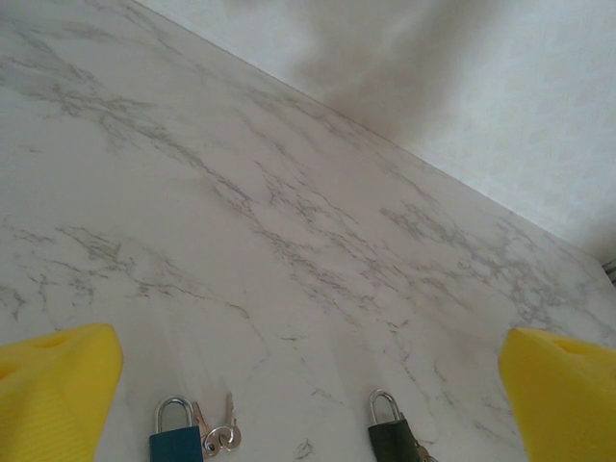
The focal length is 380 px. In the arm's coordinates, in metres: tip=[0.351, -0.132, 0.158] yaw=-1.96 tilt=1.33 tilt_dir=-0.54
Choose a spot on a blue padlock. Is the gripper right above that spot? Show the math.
Blue padlock: pixel (178, 445)
Where the gripper would land: (166, 459)
Error right in the picture ≈ 0.005 m
Error up in the picture ≈ 0.006 m
Picture right, in the arm's axes = (cos(yaw), sin(yaw)) = (cos(-1.96), sin(-1.96)) = (-0.379, -0.925)
Picture up, in the arm's axes = (-sin(yaw), cos(yaw)) = (0.925, -0.379)
Move = error right × picture right + error up × picture up = 0.005 × (-0.379, -0.925) + 0.006 × (0.925, -0.379) = (0.004, -0.007) m
Goal = tip + move = (0.351, -0.132) + (0.004, -0.007) = (0.355, -0.139) m
Length of the move = √(0.004² + (-0.007)²) = 0.008 m
Lined up (within 0.02 m)? 0.008 < 0.02, so yes
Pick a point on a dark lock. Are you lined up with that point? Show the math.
Dark lock: pixel (395, 443)
Where the gripper would land: (166, 459)
Error right in the picture ≈ 0.144 m
Error up in the picture ≈ 0.027 m
Picture right, in the arm's axes = (cos(yaw), sin(yaw)) = (cos(-1.96), sin(-1.96)) = (-0.379, -0.925)
Picture up, in the arm's axes = (-sin(yaw), cos(yaw)) = (0.925, -0.379)
Move = error right × picture right + error up × picture up = 0.144 × (-0.379, -0.925) + 0.027 × (0.925, -0.379) = (-0.030, -0.143) m
Goal = tip + move = (0.351, -0.132) + (-0.030, -0.143) = (0.321, -0.275) m
Length of the move = √((-0.030)² + (-0.143)²) = 0.146 m
Lined up (within 0.02 m)? 0.146 ≥ 0.02, so no
